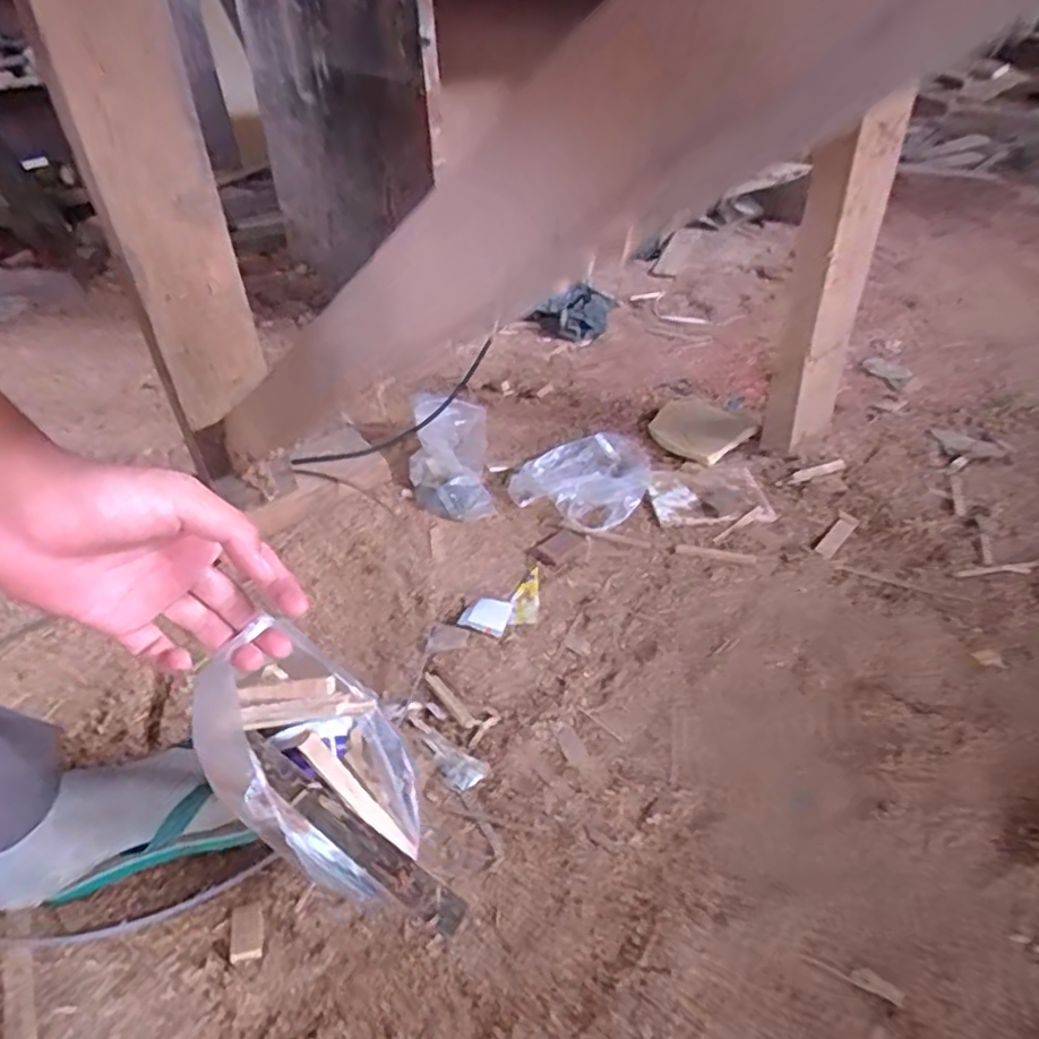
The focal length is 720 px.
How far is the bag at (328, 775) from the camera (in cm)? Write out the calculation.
Endpoints: (195, 678), (465, 909)
True size ≈ 23.2 cm
Size in pixels = √((465 - 195)² + (909 - 678)²) = 355 px
Distance = focal length × true size / size in pixels = 720 × 23.2 / 355 = 47.1 cm
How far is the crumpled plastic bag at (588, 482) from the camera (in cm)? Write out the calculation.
Endpoints: (508, 481), (649, 481)
True size ≈ 21.8 cm
Size in pixels = 649 - 508 = 141 px
Distance = focal length × true size / size in pixels = 720 × 21.8 / 141 = 111.3 cm
